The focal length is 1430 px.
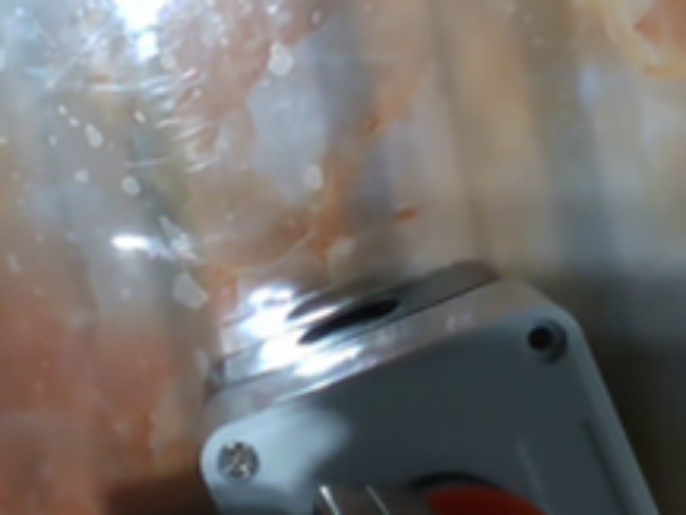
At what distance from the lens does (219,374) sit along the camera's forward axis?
324mm

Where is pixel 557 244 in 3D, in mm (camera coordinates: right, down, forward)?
(47, -3, 331)

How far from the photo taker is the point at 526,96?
326 millimetres

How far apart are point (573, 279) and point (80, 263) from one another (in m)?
0.111

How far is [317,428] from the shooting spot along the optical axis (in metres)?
0.259

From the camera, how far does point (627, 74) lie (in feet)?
1.075

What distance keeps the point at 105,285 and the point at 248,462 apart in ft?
0.261

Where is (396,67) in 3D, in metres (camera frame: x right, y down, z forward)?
(0.012, -0.042, 0.322)

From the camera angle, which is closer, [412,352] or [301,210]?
[412,352]

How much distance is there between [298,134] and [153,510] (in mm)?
93

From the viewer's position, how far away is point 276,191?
323mm

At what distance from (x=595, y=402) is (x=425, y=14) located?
0.102 m

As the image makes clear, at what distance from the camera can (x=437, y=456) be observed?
260 mm

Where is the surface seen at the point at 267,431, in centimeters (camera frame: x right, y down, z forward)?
(-1.4, 3.1, 25.9)

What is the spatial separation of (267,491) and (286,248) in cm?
7.9

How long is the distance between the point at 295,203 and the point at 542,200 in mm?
55

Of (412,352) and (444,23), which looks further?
(444,23)

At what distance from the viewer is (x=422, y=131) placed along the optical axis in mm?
325

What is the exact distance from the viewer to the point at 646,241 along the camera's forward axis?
33.3 cm

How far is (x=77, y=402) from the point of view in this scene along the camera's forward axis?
32.5 cm
